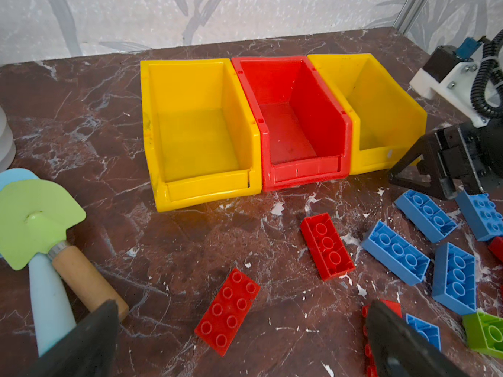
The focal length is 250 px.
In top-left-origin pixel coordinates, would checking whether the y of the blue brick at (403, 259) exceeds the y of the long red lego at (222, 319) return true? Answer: no
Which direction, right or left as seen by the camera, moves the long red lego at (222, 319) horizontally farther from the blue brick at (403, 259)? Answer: left
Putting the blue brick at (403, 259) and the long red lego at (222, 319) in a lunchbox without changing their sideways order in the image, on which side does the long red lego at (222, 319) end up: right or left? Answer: left
